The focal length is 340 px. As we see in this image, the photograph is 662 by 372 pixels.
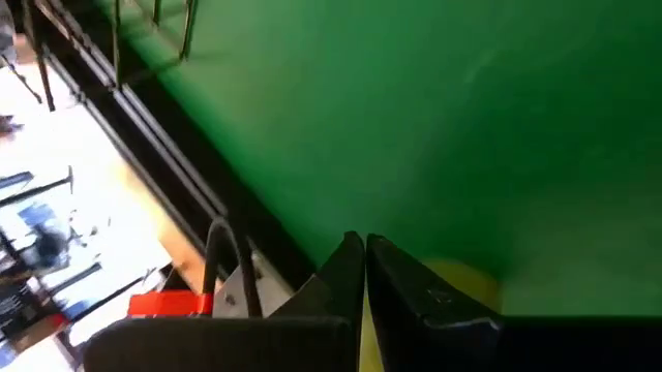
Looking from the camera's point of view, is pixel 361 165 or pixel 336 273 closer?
pixel 336 273

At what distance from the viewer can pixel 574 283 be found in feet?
0.373

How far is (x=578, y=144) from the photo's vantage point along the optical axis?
96 mm

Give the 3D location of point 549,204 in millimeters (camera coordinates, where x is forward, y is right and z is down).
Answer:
(107, 70, 5)

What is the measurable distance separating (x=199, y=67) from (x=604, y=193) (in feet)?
0.600

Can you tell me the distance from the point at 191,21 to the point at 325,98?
0.280ft

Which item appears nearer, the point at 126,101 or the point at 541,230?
the point at 541,230

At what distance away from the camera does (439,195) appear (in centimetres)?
12.9

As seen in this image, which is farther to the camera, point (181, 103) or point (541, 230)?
point (181, 103)

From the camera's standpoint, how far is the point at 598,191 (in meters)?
0.098

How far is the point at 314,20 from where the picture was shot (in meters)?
0.126

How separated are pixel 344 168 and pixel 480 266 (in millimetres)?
69

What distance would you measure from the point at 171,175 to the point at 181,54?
8.3 cm

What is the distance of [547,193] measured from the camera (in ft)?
0.349

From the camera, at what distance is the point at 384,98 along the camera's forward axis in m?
0.125

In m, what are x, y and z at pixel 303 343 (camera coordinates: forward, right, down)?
(0.035, -0.003, 0.016)

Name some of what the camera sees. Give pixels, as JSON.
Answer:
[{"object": "lime", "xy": [461, 281]}]

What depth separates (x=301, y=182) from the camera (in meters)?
0.170
